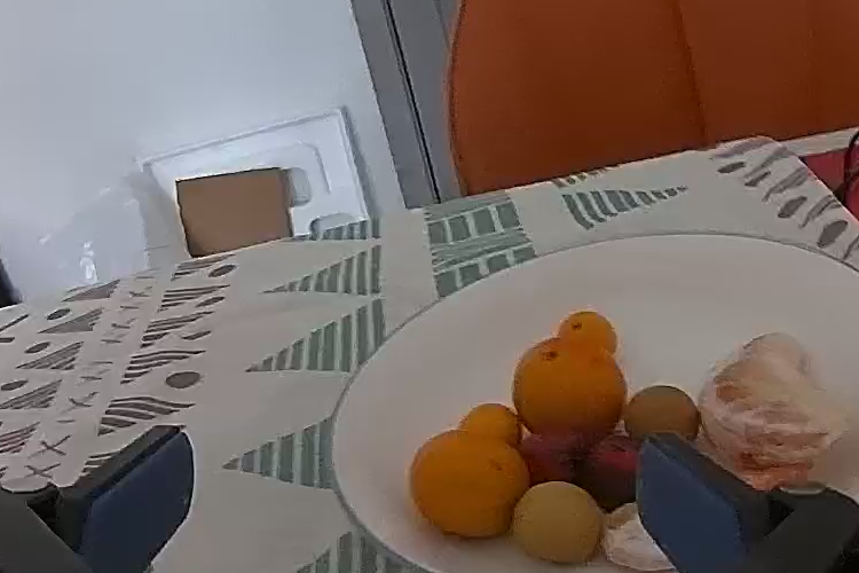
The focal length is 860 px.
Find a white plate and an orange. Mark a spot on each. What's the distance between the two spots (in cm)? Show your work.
White plate: at (682, 299), depth ≈ 34.0 cm
Orange: at (472, 480), depth ≈ 25.7 cm
Gap across the image ≈ 10.5 cm
Depth gap = 34.0 − 25.7 = 8.3 cm
Distance = √(gap across the image² + depth gap²) = √(10.5² + 8.3²) = 13.4 cm
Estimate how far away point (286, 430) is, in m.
0.362
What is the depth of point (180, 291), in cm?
54.5
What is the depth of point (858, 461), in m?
0.217
